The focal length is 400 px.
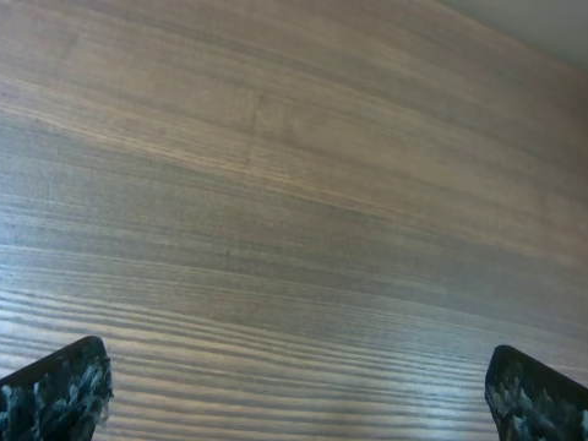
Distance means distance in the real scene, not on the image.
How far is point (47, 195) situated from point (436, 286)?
1.099ft

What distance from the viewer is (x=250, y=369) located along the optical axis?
288 mm

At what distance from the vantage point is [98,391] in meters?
0.09

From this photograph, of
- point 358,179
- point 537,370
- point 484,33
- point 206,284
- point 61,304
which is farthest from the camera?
point 484,33

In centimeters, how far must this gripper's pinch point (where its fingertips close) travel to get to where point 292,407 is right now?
21.9

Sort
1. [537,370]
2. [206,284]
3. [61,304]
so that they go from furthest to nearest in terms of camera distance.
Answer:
[206,284] → [61,304] → [537,370]

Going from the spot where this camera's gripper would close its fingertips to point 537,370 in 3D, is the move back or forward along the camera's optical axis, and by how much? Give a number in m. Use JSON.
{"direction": "back", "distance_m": 0.018}

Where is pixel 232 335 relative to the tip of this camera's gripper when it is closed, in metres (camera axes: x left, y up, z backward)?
(0.047, -0.050, -0.198)

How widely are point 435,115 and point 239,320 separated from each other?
34.0cm

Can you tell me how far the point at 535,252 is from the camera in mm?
446

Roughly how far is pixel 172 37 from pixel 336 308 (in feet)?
0.96

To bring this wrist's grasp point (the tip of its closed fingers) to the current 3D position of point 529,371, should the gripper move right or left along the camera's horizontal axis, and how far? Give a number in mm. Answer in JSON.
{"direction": "right", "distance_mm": 46}

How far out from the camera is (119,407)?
0.825ft

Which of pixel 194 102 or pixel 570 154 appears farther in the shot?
pixel 570 154

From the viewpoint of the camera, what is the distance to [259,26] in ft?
1.39

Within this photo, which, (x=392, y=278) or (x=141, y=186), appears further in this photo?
(x=392, y=278)

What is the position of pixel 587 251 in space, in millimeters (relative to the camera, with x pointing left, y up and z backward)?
(-367, -39, -483)

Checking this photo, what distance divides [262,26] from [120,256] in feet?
0.94

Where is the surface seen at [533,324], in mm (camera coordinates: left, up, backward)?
(-249, -108, -405)

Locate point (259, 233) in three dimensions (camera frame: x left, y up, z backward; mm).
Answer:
(29, -11, -331)

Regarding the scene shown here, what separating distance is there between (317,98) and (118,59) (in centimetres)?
19.0

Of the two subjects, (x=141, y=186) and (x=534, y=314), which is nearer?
(x=141, y=186)

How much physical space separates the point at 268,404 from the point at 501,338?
243mm

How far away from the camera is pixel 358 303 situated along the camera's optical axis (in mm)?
340

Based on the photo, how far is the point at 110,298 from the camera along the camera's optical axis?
0.896ft

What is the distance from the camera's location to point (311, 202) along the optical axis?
362 mm

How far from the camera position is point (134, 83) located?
0.34 meters
